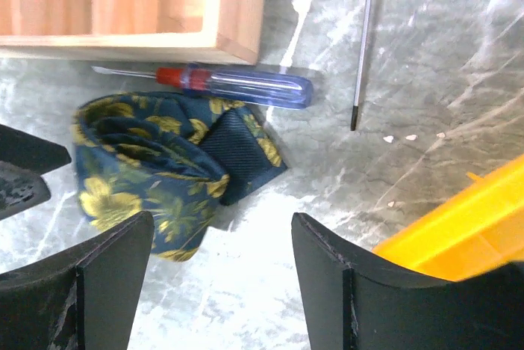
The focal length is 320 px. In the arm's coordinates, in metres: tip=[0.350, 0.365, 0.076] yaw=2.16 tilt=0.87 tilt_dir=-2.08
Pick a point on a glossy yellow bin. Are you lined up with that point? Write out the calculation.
Glossy yellow bin: at (490, 215)
Spot straight below the gripper: (274, 196)
Gap right in the image ≈ 0.100 m
Gap up in the image ≈ 0.011 m, after correcting for the viewing angle (in raw pixels, the point is below the landing spot)
Image right, in the arm's axes = (cos(yaw), sin(yaw)) = (cos(2.16), sin(2.16)) = (-0.556, 0.831)
Image up, in the arm's axes = (-sin(yaw), cos(yaw)) = (-0.831, -0.556)
Move = gap right × image right + gap up × image up = 0.100 × (-0.556, 0.831) + 0.011 × (-0.831, -0.556) = (-0.065, 0.077) m
New position = tip + move = (0.350, 0.365) + (-0.065, 0.077) = (0.285, 0.442) m
Length of the move = √((-0.065)² + 0.077²) = 0.101 m
Lined up (within 0.02 m)? 0.101 ≥ 0.02, so no
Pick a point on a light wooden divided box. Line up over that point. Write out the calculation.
Light wooden divided box: at (29, 35)
Spot straight below the gripper: (274, 196)
Gap right in the image ≈ -0.157 m
Gap up in the image ≈ 0.106 m
Image right, in the arm's axes = (cos(yaw), sin(yaw)) = (cos(2.16), sin(2.16)) = (-0.556, 0.831)
Image up, in the arm's axes = (-sin(yaw), cos(yaw)) = (-0.831, -0.556)
Move = gap right × image right + gap up × image up = -0.157 × (-0.556, 0.831) + 0.106 × (-0.831, -0.556) = (-0.001, -0.189) m
New position = tip + move = (0.350, 0.365) + (-0.001, -0.189) = (0.349, 0.176) m
Length of the move = √((-0.001)² + (-0.189)²) = 0.189 m
Lined up to begin with (within 0.02 m)? 0.189 ≥ 0.02, so no
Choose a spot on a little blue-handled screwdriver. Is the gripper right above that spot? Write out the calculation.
Little blue-handled screwdriver: at (260, 87)
Spot straight below the gripper: (274, 196)
Gap right in the image ≈ -0.002 m
Gap up in the image ≈ 0.065 m
Image right, in the arm's axes = (cos(yaw), sin(yaw)) = (cos(2.16), sin(2.16)) = (-0.556, 0.831)
Image up, in the arm's axes = (-sin(yaw), cos(yaw)) = (-0.831, -0.556)
Move = gap right × image right + gap up × image up = -0.002 × (-0.556, 0.831) + 0.065 × (-0.831, -0.556) = (-0.053, -0.038) m
New position = tip + move = (0.350, 0.365) + (-0.053, -0.038) = (0.297, 0.327) m
Length of the move = √((-0.053)² + (-0.038)²) = 0.065 m
Lined up (within 0.02 m)? 0.065 ≥ 0.02, so no
